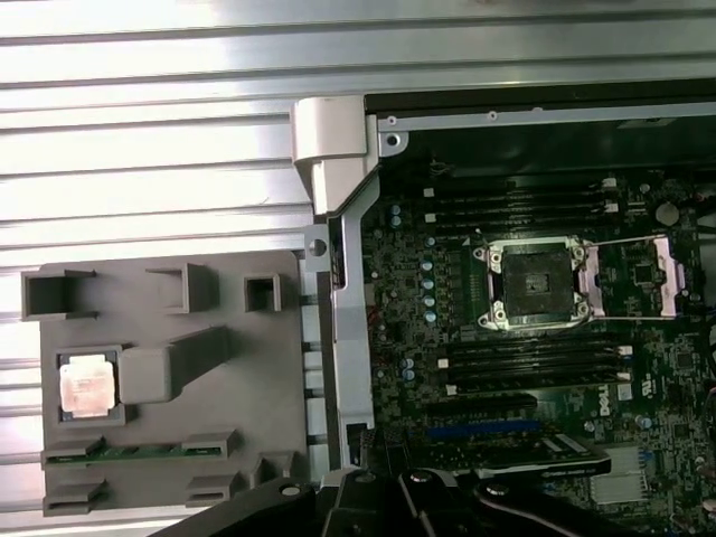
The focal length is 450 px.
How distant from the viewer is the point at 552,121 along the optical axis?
0.218m

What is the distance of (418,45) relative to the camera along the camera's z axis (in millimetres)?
389

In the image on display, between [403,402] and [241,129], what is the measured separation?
0.882 ft

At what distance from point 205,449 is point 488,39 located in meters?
0.422

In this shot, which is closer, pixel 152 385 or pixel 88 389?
pixel 152 385

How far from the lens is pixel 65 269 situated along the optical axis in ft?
1.215

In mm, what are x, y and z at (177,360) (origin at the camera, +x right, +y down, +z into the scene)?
(-101, 50, 249)

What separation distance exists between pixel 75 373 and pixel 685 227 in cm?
51.9

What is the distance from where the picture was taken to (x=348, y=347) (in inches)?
8.29

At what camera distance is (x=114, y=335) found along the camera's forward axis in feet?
1.214

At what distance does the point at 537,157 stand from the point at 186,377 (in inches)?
10.79

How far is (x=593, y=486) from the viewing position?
358 mm

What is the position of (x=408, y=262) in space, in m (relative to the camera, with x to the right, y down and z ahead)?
(0.043, -0.009, 0.363)

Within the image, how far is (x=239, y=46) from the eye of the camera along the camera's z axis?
1.266ft

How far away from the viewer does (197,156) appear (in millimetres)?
382

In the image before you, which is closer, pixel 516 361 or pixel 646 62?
pixel 516 361

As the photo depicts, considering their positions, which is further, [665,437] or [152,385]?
[665,437]
